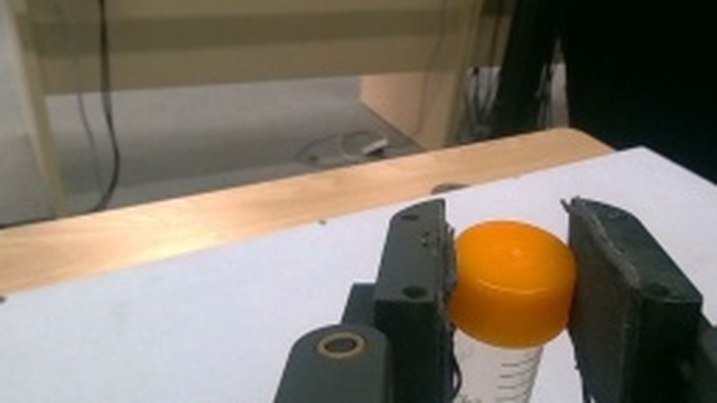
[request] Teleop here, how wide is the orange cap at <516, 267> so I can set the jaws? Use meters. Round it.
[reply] 0.02 m.
